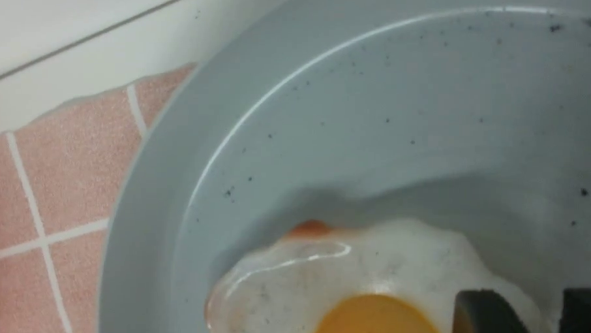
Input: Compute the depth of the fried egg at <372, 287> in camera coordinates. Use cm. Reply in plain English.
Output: The distance between the lens and the fried egg at <372, 287> is 14.4 cm.
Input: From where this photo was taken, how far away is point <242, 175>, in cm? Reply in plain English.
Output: The z-distance from the camera to point <242, 175> is 16.0 cm.
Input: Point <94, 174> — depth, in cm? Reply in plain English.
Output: Point <94, 174> lies at roughly 18.1 cm from the camera.
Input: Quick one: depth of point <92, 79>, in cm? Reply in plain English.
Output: The distance between the lens and point <92, 79> is 17.6 cm.
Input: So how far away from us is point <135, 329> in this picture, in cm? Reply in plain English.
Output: The distance between the lens and point <135, 329> is 16.9 cm.
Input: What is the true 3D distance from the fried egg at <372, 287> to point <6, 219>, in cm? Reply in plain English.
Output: From the fried egg at <372, 287> to point <6, 219> it is 12.7 cm.
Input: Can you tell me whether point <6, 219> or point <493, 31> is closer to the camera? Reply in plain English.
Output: Depth-wise, of point <6, 219> and point <493, 31>, the nearer is point <493, 31>.
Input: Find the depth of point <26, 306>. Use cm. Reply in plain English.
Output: In camera coordinates, point <26, 306> has a depth of 19.7 cm.
